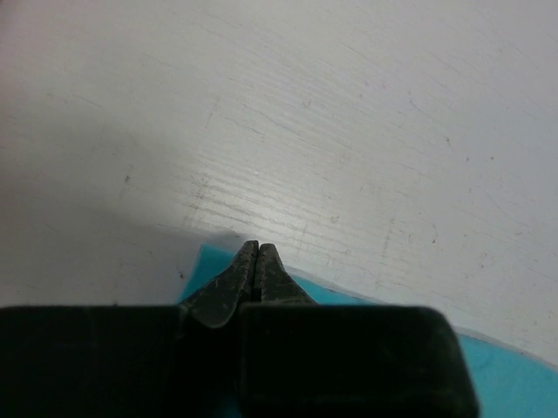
- From where the camera stands, is the spot at pixel (x=182, y=164) or the spot at pixel (x=541, y=183) closer?
A: the spot at pixel (x=182, y=164) B: the spot at pixel (x=541, y=183)
- A
- From where the camera stands, is the spot at pixel (x=17, y=339) or the spot at pixel (x=53, y=298) closer?
A: the spot at pixel (x=53, y=298) B: the spot at pixel (x=17, y=339)
- B
- From where the camera stands, is the spot at pixel (x=554, y=222) or the spot at pixel (x=368, y=202) closer?
A: the spot at pixel (x=368, y=202) B: the spot at pixel (x=554, y=222)
- A
- distance from camera to the spot at pixel (x=375, y=23)?
A: 68cm B: 18cm C: 35cm
- B
- Estimate the true distance between the spot at pixel (x=541, y=183) and the spot at pixel (x=17, y=339).
A: 29cm B: 60cm C: 127cm D: 14cm
- A
